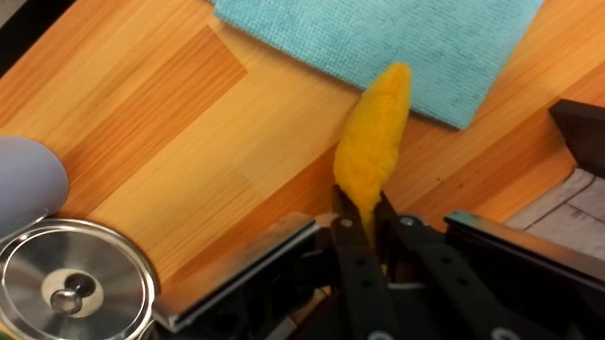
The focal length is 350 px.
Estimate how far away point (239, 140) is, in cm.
19.2
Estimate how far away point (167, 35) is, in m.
0.173
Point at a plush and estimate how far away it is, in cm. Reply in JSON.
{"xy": [373, 136], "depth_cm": 14.9}
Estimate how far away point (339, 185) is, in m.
0.161
